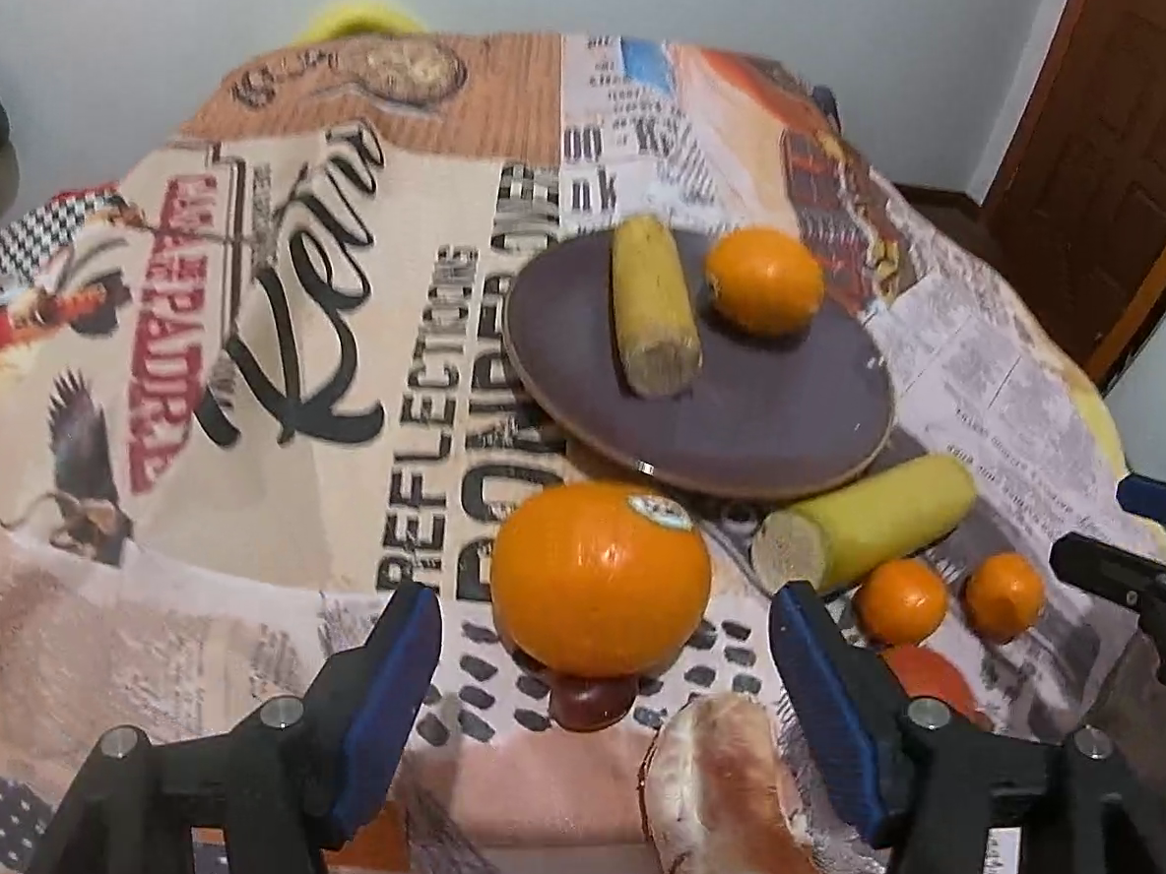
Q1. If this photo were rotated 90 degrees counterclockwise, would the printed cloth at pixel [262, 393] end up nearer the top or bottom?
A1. bottom

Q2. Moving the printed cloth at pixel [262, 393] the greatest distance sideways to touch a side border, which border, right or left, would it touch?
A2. right

